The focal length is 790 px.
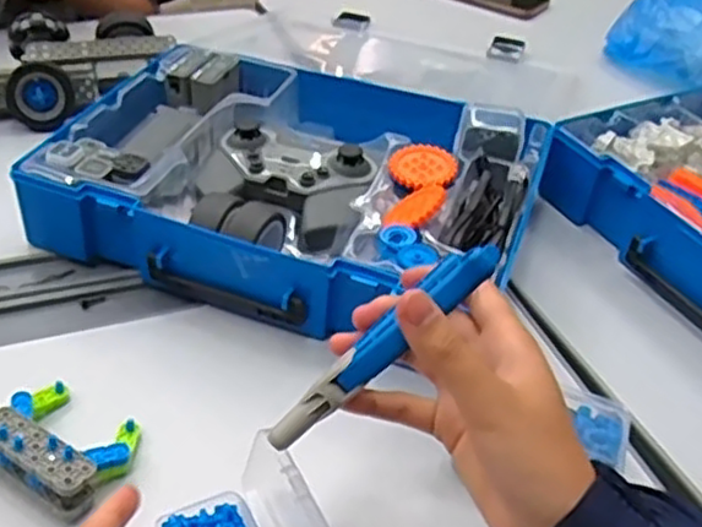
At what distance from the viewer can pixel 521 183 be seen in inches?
22.75

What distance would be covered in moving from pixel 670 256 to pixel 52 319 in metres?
0.46

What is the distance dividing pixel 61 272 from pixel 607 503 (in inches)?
16.64

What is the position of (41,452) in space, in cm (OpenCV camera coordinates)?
(-17.1, 10.4, 42.5)

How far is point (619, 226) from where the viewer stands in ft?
2.14

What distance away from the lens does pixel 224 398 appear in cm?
50.2

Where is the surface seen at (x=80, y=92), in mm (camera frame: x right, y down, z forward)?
(-264, -167, 756)

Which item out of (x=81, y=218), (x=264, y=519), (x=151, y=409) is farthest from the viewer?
(x=81, y=218)

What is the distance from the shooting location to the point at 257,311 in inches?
21.64

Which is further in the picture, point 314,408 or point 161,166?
point 161,166

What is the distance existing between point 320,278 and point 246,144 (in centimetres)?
17.5

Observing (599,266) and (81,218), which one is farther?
(599,266)

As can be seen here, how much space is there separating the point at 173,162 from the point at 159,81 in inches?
6.08

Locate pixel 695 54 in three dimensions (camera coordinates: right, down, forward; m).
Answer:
(0.374, -0.227, 0.882)

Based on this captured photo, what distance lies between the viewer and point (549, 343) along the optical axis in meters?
0.57

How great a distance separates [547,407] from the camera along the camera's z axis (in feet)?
1.16

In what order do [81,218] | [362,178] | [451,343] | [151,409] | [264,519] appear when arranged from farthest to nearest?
1. [362,178]
2. [81,218]
3. [151,409]
4. [264,519]
5. [451,343]

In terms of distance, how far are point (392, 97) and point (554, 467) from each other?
45.6 cm

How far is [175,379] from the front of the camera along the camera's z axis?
1.679 feet

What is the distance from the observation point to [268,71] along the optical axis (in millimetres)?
738

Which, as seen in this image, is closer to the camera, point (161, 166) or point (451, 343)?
point (451, 343)

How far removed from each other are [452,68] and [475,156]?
12.05 inches

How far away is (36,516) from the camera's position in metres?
0.43
